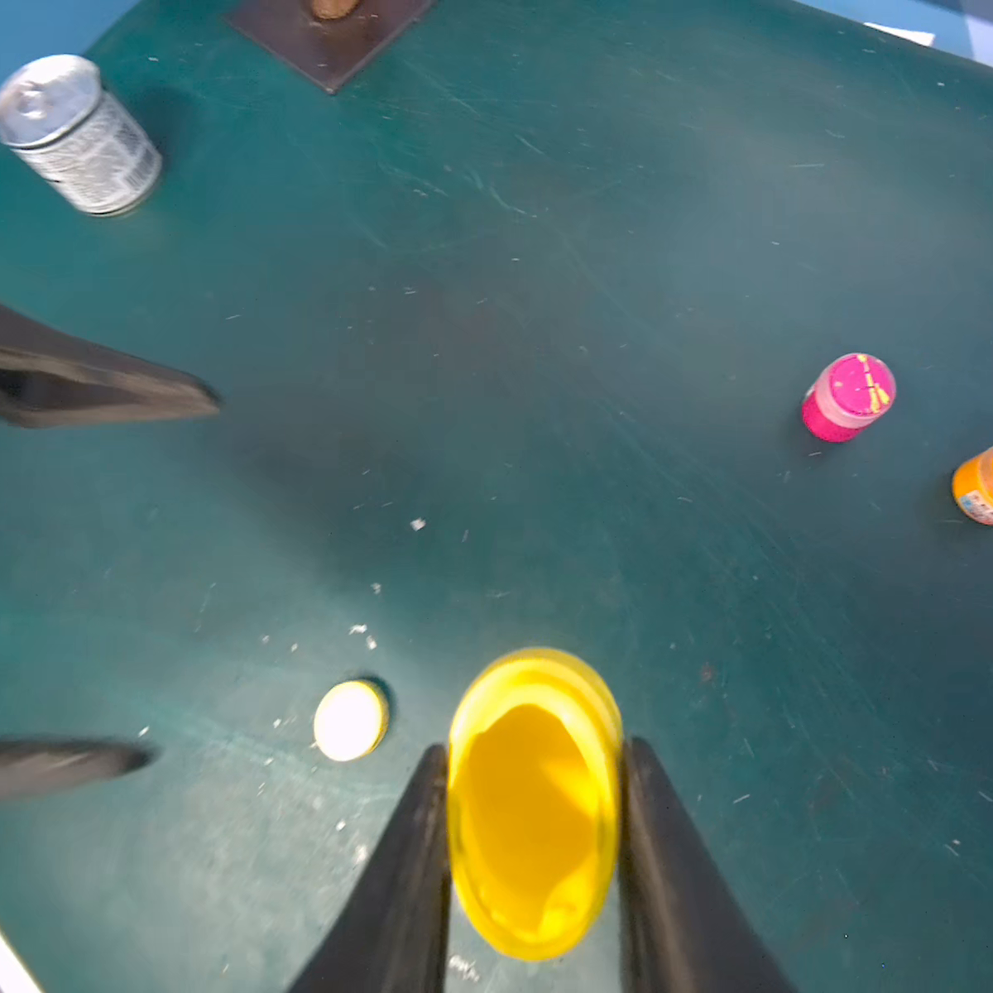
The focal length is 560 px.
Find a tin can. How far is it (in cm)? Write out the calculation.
Pixel: (63, 122)
Opposite edges: (42, 176), (113, 96)
Apparent size = √((113 − 42)² + (176 − 96)²) = 107 px
True size ≈ 7.1 cm
Distance = focal length × true size ÷ apparent size = 560 × 7.1 ÷ 107 = 37.2 cm
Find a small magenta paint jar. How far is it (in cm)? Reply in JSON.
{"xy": [851, 390], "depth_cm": 28.5}
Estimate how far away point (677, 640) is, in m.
0.29
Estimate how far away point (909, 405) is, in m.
0.32
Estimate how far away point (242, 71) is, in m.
0.46
